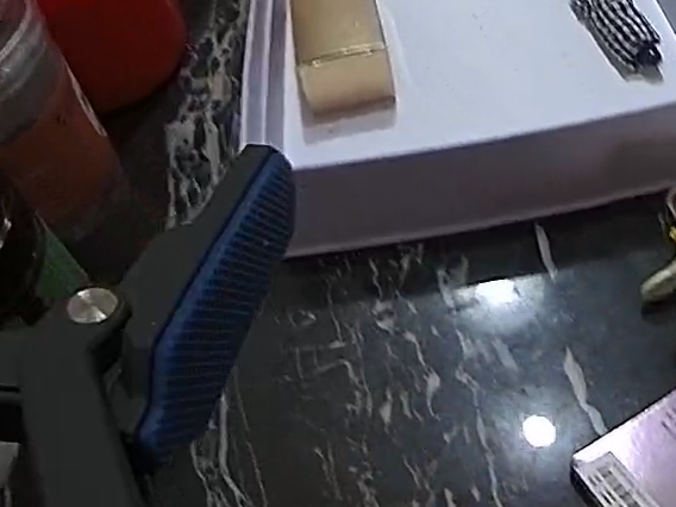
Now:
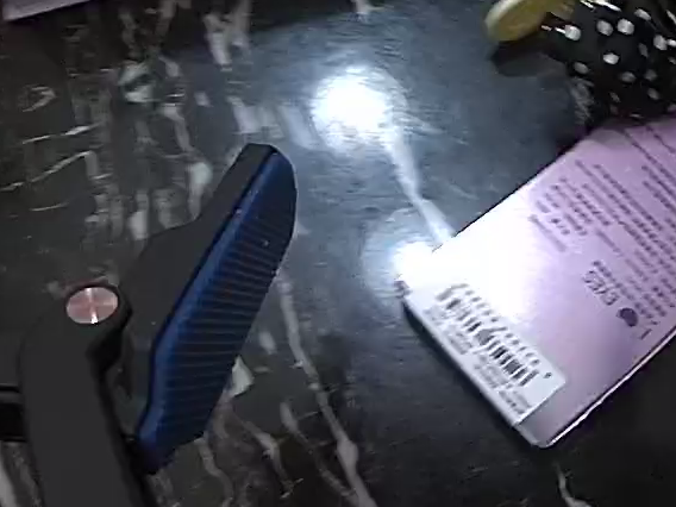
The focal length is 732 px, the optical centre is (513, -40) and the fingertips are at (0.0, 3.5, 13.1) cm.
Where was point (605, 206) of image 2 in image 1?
out of view
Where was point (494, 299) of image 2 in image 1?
[632, 471]
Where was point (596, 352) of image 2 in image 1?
out of view
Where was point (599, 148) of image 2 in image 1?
out of view
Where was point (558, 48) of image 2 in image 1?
out of view
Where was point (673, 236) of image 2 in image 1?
out of view
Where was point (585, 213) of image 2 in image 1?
out of view
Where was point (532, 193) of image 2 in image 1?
[663, 406]
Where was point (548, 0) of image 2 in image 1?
out of view
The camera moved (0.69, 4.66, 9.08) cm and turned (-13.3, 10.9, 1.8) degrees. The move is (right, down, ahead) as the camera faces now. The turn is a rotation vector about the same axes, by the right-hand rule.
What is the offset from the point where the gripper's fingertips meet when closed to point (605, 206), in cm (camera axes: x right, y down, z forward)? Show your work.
Match in image 1: out of view, so can't triangulate
Depth by eye: about 16.3 cm
Right of the camera: about 2.1 cm
Down from the camera: about 5.7 cm
Offset = (right, down, depth) - fingertips = (2.1, 5.7, 16.3) - (0.0, 3.5, 13.1) = (2.1, 2.2, 3.2) cm
Is that point where the fingertips would close? no
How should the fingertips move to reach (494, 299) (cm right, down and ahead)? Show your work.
Match in image 1: (632, 471)
Lens distortion: too large to triangulate
Depth by eye: about 14.7 cm
Right of the camera: about -0.4 cm
Down from the camera: about 7.4 cm
Offset = (right, down, depth) - fingertips = (-0.4, 7.4, 14.7) - (0.0, 3.5, 13.1) = (-0.4, 3.9, 1.6) cm
Is that point where the fingertips would close? no
